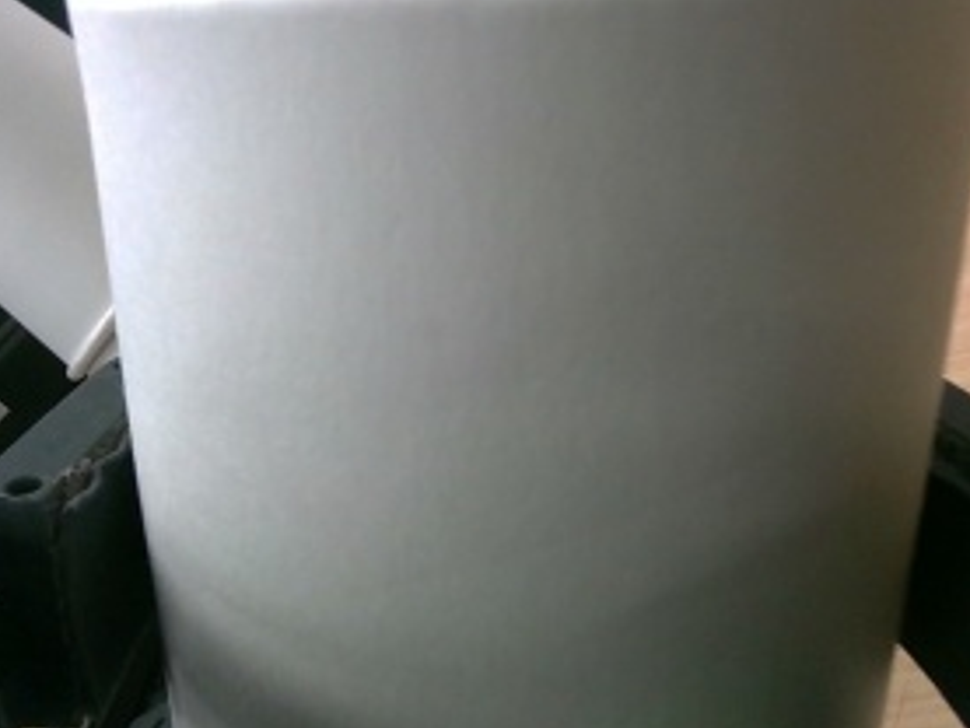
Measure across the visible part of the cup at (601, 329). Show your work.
Actual size ~ 6.8 cm
Opposite edges: (120, 329), (947, 329)
Apparent size = 947 - 120 = 827 px
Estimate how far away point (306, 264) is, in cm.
5.1
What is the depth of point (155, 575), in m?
0.07
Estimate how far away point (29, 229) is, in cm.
20.6
